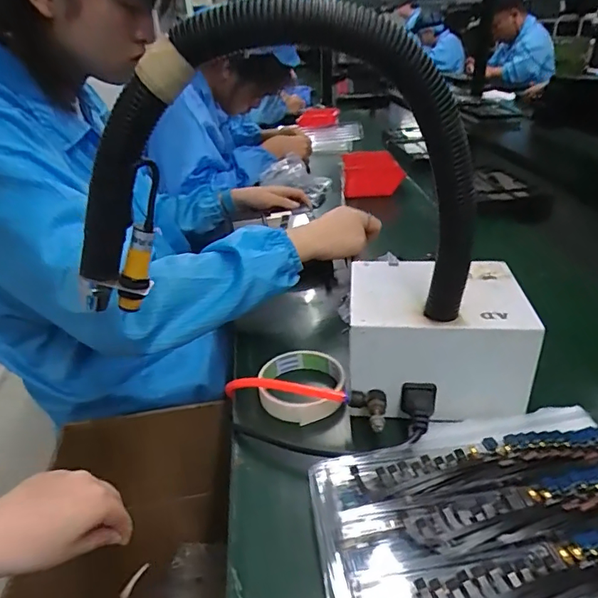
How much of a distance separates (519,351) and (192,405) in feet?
1.67

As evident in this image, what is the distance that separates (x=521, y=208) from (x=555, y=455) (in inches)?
23.43

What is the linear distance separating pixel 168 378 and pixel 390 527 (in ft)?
1.62

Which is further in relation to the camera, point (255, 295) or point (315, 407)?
point (255, 295)

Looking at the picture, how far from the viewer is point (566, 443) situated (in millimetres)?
357

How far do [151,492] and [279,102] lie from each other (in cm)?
100.5

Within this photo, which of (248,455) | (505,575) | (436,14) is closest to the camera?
(505,575)

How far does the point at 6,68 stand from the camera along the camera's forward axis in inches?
21.43

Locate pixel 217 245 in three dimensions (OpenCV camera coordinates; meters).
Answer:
(-0.091, -0.060, 0.531)

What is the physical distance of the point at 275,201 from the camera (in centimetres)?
84.6

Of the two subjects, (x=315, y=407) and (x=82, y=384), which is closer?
(x=315, y=407)

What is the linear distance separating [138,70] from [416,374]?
305 millimetres

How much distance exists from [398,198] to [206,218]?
381 mm

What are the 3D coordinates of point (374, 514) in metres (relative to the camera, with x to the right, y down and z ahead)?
(0.052, 0.148, 0.327)

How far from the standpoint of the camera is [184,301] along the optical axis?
1.679 ft

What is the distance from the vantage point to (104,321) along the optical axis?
0.47 m

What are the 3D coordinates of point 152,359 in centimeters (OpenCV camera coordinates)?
(-22.6, 9.3, 73.4)

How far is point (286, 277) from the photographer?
0.54 metres

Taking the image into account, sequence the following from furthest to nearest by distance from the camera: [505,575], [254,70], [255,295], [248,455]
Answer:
[254,70]
[255,295]
[248,455]
[505,575]

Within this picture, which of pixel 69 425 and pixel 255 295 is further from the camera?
pixel 69 425

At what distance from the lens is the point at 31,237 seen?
0.49 meters

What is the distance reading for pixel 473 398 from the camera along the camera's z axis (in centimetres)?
40.8

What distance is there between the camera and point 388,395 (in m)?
0.42
